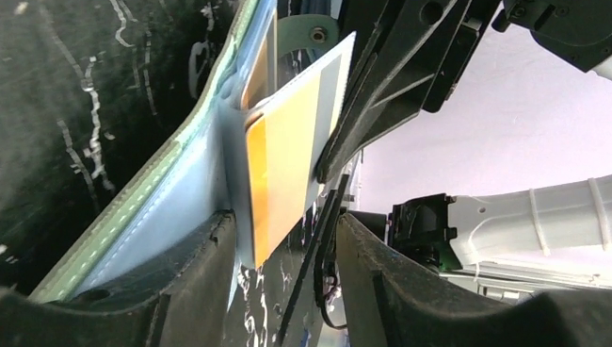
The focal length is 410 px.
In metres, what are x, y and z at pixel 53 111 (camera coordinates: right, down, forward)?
(-0.054, -0.013, 0.084)

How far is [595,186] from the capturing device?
396mm

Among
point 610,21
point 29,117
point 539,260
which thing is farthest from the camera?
point 539,260

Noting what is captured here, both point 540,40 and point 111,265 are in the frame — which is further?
point 540,40

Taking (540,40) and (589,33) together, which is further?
(540,40)

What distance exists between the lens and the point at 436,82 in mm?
209

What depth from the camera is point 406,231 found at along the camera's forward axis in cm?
47.5

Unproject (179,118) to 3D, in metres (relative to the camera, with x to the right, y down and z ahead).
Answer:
(-0.043, -0.018, 0.135)

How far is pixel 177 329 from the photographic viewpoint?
0.252ft

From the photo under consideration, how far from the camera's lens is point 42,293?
0.076 metres

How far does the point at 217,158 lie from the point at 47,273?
55mm

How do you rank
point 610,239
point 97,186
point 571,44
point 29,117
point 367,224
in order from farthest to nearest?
point 367,224, point 610,239, point 571,44, point 97,186, point 29,117

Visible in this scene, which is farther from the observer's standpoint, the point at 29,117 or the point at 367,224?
the point at 367,224

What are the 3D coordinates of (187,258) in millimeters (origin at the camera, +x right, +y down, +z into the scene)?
(-28, 20, 96)

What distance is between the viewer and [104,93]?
9.9 cm

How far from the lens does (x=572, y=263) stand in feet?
2.477

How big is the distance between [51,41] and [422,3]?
13.3 centimetres

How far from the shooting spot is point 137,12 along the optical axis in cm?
10.8

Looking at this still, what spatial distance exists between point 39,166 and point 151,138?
0.041m

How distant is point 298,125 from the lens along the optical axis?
0.139m

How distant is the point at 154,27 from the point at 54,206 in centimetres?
5.9

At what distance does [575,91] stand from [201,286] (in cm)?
70.5

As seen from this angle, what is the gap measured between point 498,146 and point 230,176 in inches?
26.53
